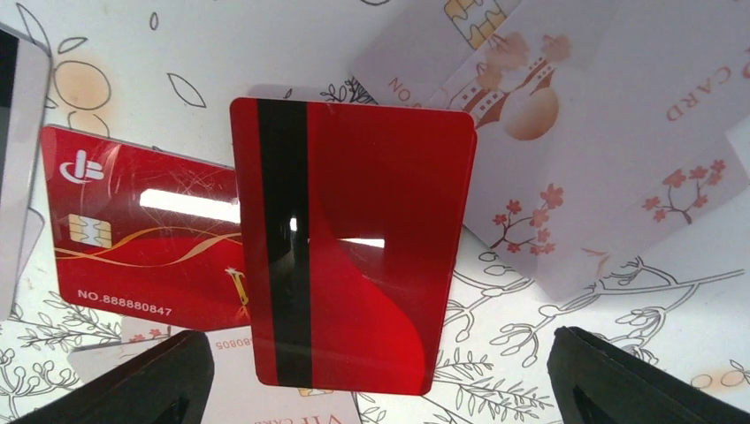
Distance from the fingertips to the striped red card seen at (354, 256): 2.5 cm.
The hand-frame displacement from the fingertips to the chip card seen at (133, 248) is 6.9 cm to the left, 1.9 cm up and 1.6 cm forward.
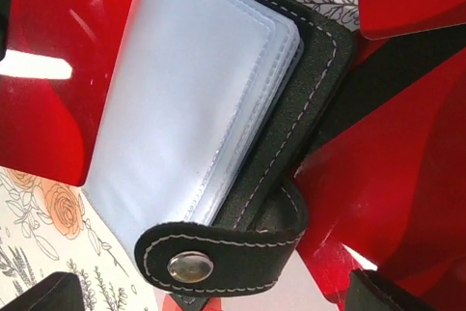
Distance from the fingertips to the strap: 1.2 cm.
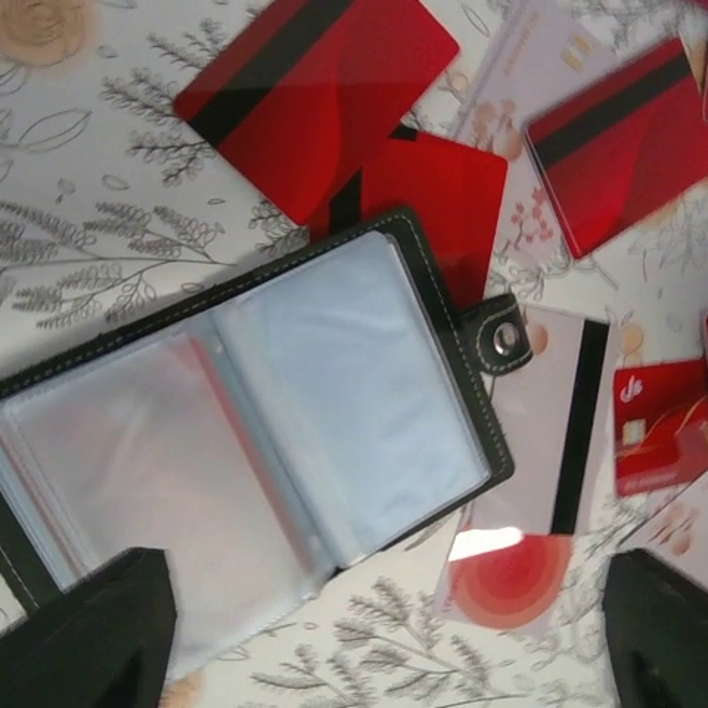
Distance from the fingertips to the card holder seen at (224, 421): 10.7 cm.
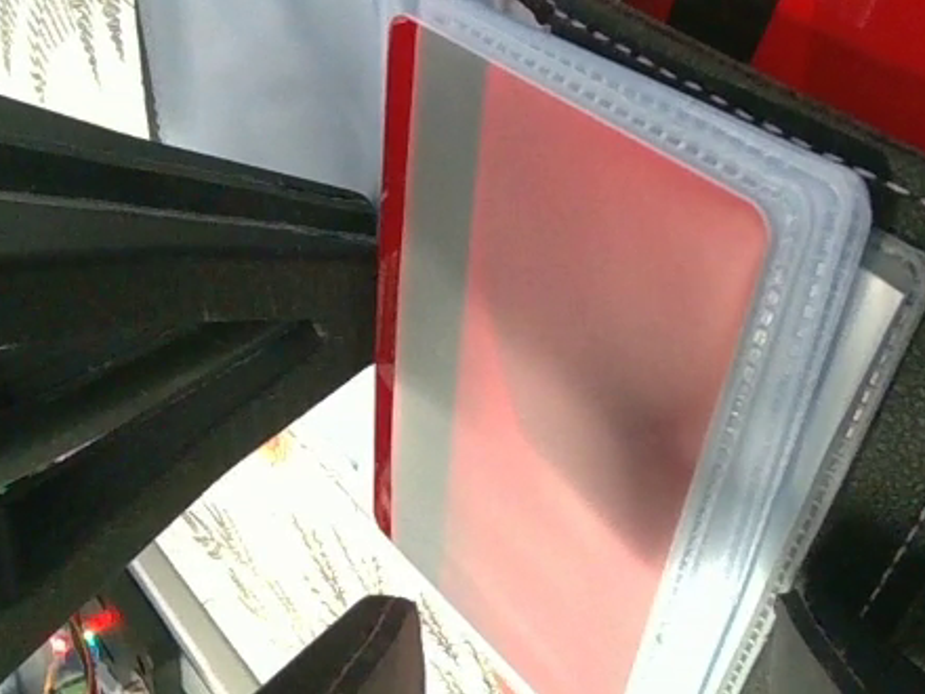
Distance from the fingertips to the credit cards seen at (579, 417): 2.4 cm.
